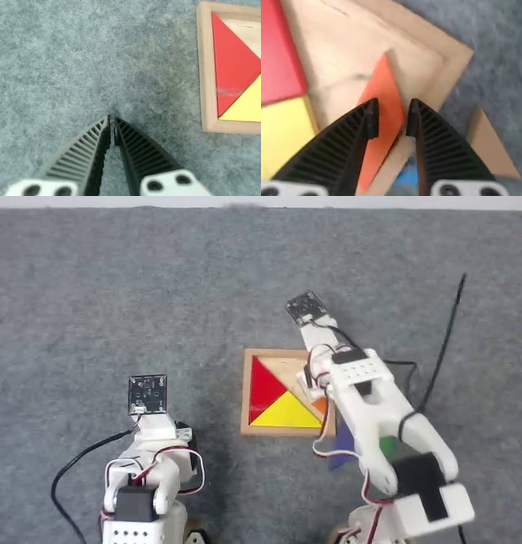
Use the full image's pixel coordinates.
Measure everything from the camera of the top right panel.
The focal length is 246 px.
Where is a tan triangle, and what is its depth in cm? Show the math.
Position in the image: (489, 148)
Edge pixels: (471, 119), (504, 176)
Span in the image = √((504 − 471)² + (176 − 119)²) = 66 px
True span ≈ 3.6 cm
Depth = focal length × true span / span in the image = 246 × 3.6 / 66 = 13.4 cm
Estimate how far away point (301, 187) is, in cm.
7.2
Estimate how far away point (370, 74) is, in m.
0.129
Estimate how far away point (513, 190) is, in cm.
14.6
